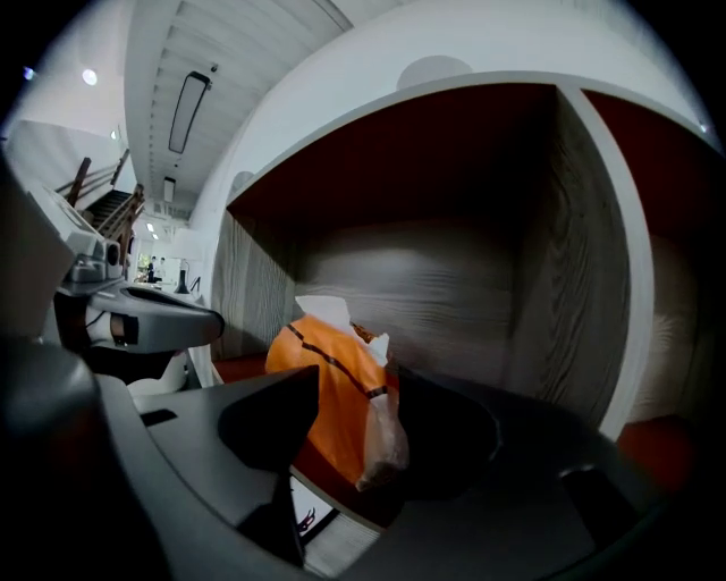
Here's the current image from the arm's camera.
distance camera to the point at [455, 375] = 14.7 centimetres
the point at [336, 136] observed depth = 7.9 centimetres
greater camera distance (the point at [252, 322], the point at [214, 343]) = The point at [252, 322]
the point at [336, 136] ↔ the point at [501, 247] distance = 16.5 centimetres
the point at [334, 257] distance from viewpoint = 24.2 centimetres
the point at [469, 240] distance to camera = 15.1 centimetres
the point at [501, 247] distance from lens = 13.4 centimetres
